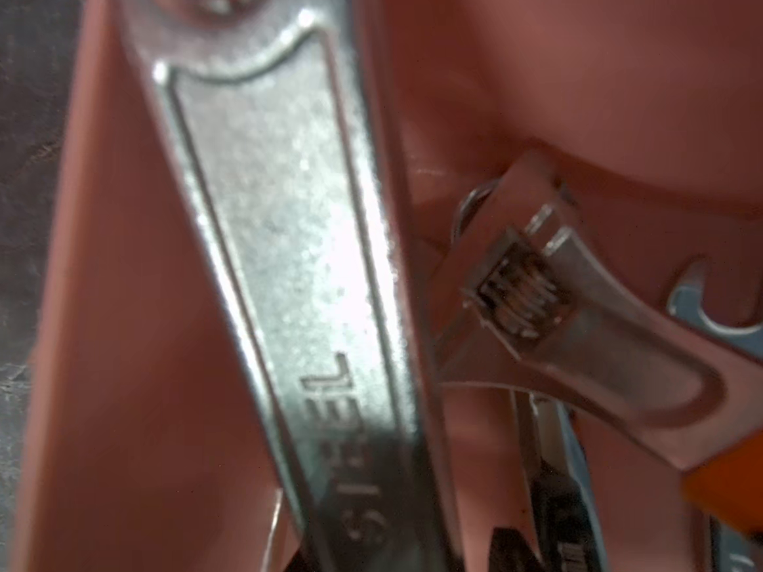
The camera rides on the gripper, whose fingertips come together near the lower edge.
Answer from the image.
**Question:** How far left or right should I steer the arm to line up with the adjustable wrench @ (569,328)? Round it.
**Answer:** 3 centimetres right

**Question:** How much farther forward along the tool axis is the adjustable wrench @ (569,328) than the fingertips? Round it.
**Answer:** 1 centimetre

